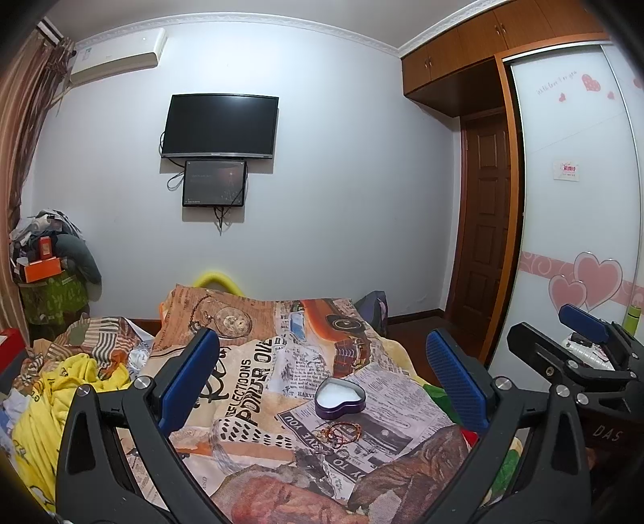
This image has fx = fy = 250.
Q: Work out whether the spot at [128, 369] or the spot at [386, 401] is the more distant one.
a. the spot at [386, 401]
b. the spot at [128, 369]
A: b.
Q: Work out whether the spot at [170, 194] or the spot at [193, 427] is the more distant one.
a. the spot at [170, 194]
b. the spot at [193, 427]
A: a.
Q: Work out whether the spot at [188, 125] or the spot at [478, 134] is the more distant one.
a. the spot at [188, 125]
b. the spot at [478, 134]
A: b.
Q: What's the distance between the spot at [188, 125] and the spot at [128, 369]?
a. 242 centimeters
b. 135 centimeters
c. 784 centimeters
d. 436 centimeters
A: b.
